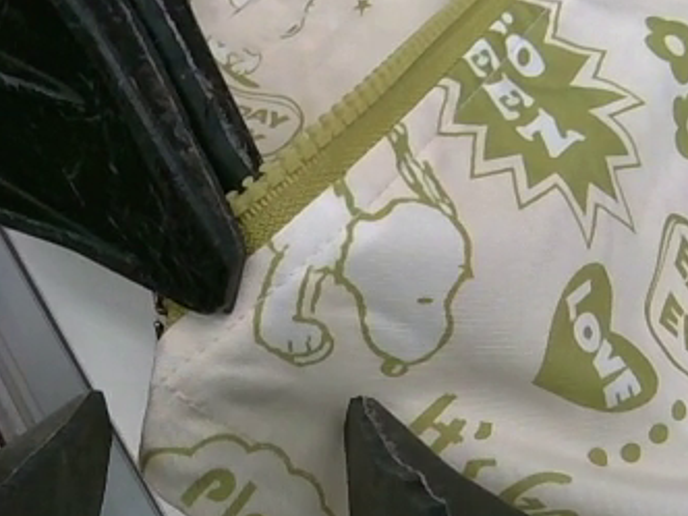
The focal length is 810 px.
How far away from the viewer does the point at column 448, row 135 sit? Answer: Roughly 5.7 inches.
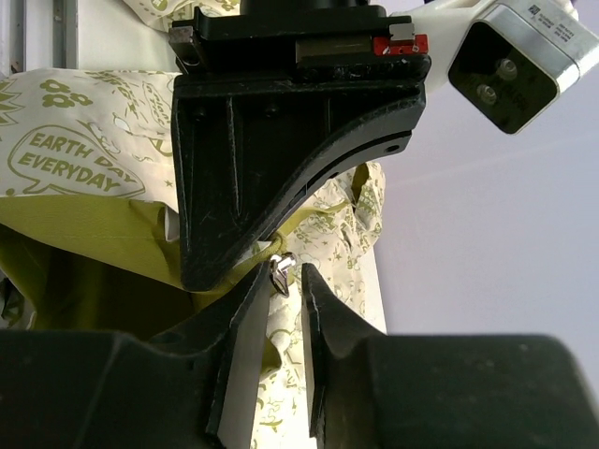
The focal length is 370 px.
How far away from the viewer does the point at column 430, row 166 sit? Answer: Roughly 32.9 inches.
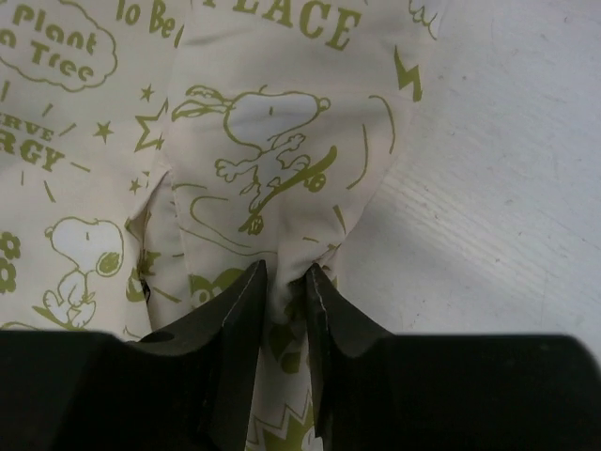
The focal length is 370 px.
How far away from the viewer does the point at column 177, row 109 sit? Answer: Roughly 5.6 inches.
